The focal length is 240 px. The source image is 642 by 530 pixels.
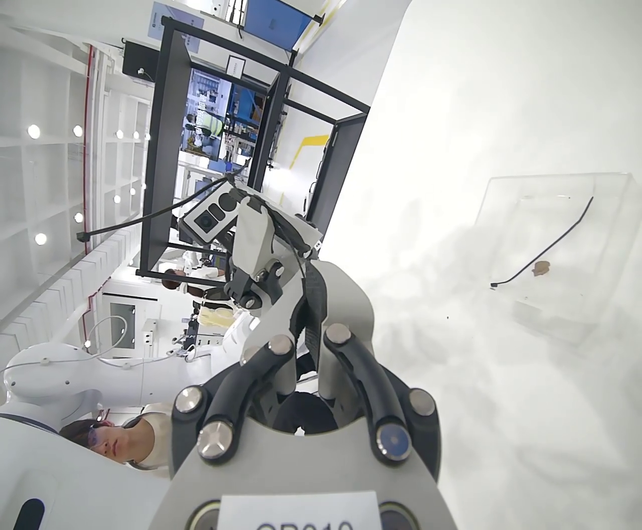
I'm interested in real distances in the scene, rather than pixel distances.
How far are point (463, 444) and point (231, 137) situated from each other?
12.415ft

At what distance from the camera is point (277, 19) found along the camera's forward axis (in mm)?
2574

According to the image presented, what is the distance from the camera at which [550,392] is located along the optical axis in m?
0.167

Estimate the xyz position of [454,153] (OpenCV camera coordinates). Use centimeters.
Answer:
(17.6, -12.8, 29.1)

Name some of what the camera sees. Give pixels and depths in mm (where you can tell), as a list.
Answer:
- clear box (602, 201)
- small brown scrap (541, 268): 190 mm

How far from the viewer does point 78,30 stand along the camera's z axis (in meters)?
2.262

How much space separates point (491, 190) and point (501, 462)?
0.827ft

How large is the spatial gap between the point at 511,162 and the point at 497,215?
0.054 m

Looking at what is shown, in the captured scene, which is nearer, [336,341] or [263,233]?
[336,341]

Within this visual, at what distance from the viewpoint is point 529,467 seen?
16.7 cm

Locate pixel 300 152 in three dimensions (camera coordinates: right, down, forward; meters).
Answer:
(-0.151, -1.160, 2.673)

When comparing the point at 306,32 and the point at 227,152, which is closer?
the point at 306,32

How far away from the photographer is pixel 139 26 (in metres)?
2.445

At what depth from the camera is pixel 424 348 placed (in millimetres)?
281

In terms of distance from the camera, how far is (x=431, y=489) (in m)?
0.047

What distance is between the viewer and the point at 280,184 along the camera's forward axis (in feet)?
10.294

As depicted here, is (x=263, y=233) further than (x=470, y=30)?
No

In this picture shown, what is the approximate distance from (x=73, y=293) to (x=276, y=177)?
9.492ft
